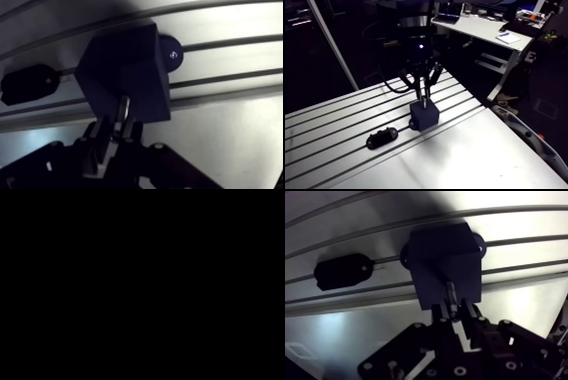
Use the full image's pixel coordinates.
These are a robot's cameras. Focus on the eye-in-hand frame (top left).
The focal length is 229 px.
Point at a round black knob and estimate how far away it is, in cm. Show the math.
Location: (169, 54)
Opposite edges: (169, 35), (176, 69)
Size in the image = sqrt((176 - 169)**2 + (69 - 35)**2) = 35 px
Physical size ~ 3.8 cm
Distance from the camera = focal length * physical size / size in the image = 229 * 3.8 / 35 = 24.9 cm
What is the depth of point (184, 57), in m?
0.259
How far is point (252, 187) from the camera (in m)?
0.463
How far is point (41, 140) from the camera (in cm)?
35.8
